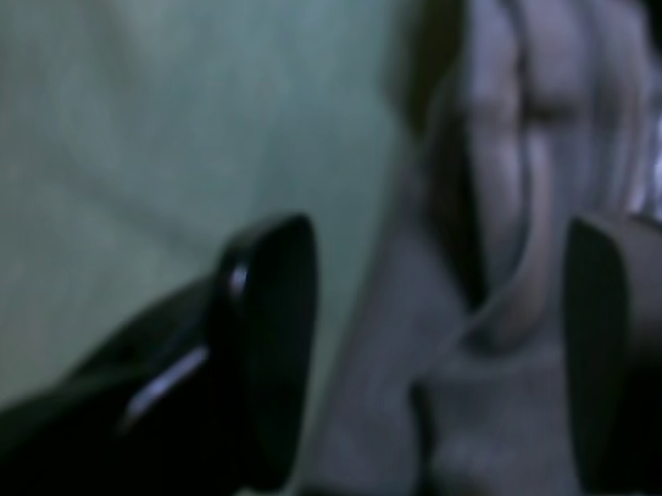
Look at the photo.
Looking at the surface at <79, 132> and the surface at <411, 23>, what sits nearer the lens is the surface at <79, 132>.
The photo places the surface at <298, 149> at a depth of 189 mm.
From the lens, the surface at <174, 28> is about 188 mm away.
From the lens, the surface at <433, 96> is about 202 mm away.
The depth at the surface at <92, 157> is 177 mm.
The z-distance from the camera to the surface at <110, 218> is 175 mm.
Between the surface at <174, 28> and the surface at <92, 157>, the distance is 41 mm.
